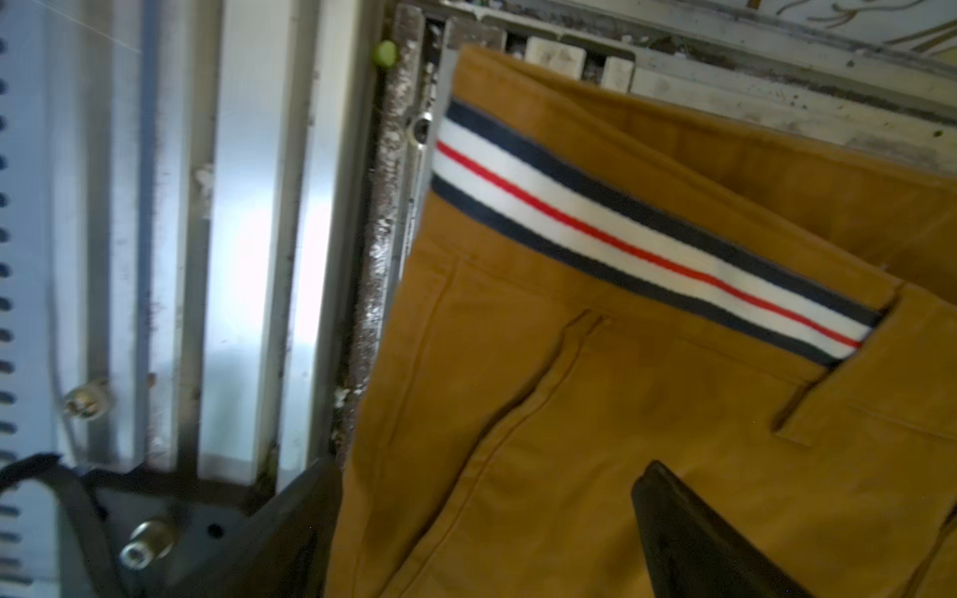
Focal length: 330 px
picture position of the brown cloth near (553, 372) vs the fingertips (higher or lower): higher
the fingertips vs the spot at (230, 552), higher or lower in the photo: higher
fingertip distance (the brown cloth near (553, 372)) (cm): 4
